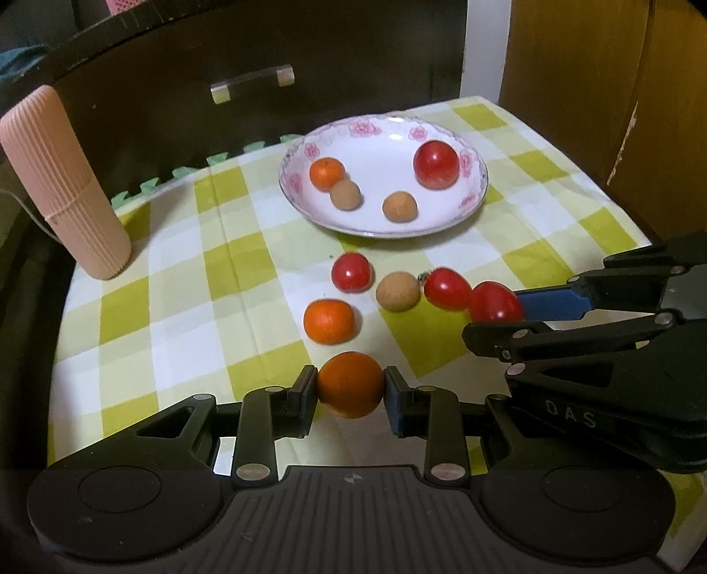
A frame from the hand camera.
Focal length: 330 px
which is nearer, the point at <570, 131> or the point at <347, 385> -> The point at <347, 385>
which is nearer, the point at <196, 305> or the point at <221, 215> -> The point at <196, 305>
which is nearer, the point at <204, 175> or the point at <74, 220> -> The point at <74, 220>
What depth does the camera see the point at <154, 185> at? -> 33.3 centimeters
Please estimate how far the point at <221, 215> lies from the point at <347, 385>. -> 23.3 centimeters
